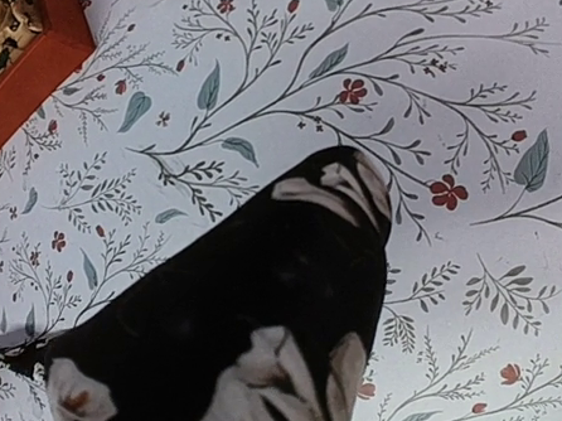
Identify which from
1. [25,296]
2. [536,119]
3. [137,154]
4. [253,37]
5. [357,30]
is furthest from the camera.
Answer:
[25,296]

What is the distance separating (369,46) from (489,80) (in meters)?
0.070

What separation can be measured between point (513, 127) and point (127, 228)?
246 millimetres

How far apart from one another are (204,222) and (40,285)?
16.9 cm

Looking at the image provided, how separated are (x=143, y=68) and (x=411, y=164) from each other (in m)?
0.192

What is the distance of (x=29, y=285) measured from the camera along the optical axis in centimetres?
31.8

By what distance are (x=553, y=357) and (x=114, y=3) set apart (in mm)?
382

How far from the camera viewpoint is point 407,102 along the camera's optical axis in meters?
0.220

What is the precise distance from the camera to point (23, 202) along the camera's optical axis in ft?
1.059

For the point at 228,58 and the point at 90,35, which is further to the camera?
the point at 90,35

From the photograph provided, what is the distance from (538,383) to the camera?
0.628 ft

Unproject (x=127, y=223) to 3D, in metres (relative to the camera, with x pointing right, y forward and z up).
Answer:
(-0.104, 0.281, -0.010)

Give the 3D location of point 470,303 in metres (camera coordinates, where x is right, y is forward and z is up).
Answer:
(0.099, 0.207, -0.049)

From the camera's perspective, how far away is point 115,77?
0.949 feet

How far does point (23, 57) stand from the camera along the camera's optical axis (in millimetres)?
259

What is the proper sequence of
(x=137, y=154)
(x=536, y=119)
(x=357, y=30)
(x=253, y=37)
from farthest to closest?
(x=137, y=154), (x=253, y=37), (x=357, y=30), (x=536, y=119)

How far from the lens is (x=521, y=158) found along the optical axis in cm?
19.9

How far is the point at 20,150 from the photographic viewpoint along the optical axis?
0.326m

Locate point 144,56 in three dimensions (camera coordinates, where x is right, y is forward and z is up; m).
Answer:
(-0.096, 0.281, 0.109)

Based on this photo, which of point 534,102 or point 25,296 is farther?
point 25,296

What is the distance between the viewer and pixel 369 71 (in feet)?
0.745

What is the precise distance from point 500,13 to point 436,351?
188mm
